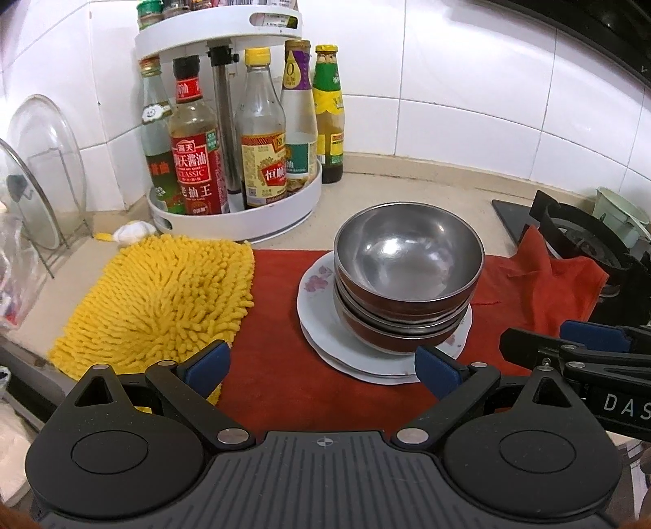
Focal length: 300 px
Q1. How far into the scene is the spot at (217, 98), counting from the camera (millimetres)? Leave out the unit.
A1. 417

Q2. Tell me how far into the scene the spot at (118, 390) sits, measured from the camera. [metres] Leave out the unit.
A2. 0.070

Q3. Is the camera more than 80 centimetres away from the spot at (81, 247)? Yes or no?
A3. no

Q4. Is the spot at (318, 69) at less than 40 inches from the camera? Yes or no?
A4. yes

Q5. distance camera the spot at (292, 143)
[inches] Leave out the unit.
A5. 17.4

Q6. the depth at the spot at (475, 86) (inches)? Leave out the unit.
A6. 20.1

